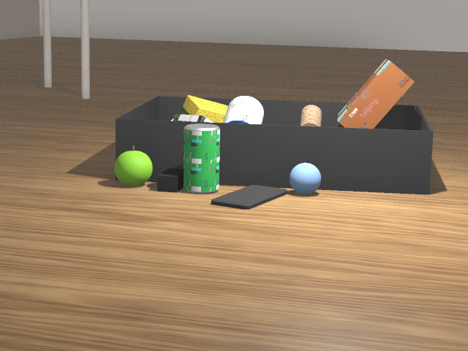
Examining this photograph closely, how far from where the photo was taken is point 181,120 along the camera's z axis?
1888mm

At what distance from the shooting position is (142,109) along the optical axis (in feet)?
6.586

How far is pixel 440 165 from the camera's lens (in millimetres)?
2046

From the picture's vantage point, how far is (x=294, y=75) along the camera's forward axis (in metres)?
4.126

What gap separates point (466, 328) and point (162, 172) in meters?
0.812

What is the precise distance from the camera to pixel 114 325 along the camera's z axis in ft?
3.401

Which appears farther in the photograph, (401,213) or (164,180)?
(164,180)

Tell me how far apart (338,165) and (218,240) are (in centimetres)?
43.5

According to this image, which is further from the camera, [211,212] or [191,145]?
[191,145]

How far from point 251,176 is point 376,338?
2.601 feet

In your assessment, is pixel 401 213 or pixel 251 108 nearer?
pixel 401 213

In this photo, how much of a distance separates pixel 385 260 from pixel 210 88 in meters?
2.286

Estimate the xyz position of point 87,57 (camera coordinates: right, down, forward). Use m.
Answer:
(-0.484, -0.390, 3.084)

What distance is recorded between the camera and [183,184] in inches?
67.94

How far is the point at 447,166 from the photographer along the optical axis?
2.039m

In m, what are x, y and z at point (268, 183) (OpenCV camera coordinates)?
(0.066, 0.016, 1.779)

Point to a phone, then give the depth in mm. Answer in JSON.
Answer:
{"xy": [249, 197], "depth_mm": 1657}

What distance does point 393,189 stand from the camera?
175.2cm
